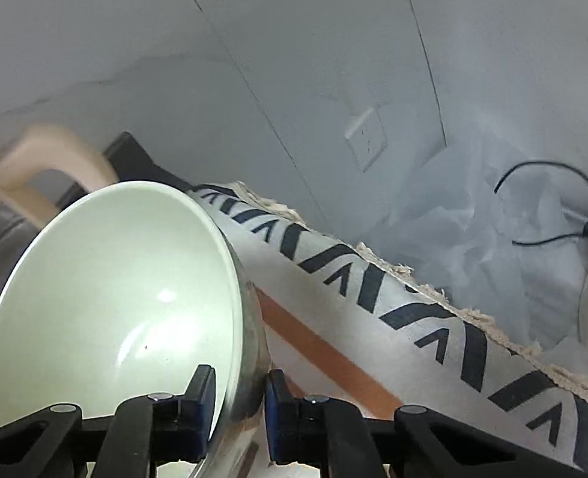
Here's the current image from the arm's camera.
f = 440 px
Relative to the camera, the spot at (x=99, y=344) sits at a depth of 19.2 cm.
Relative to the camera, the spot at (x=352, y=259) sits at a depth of 30.3 cm.
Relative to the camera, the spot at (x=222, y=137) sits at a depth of 56.3 cm.
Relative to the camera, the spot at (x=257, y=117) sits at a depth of 58.9 cm.
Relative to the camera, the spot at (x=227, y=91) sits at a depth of 54.0 cm.
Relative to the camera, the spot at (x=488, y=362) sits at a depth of 22.6 cm.
